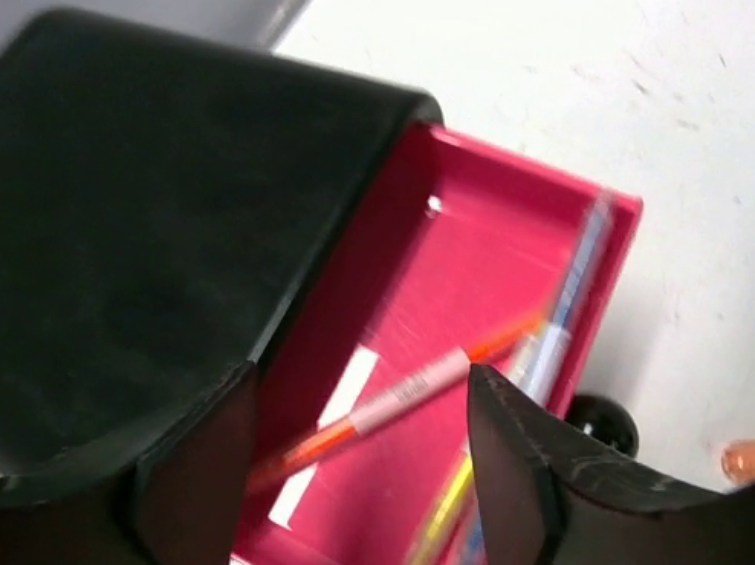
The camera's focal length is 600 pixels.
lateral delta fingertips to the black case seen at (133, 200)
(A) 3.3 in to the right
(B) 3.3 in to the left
(B)

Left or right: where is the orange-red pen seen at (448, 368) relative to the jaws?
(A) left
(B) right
(B)

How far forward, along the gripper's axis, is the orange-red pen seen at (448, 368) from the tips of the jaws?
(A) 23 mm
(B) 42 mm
(B)

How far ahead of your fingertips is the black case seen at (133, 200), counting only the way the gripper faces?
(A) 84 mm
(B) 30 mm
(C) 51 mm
(A)

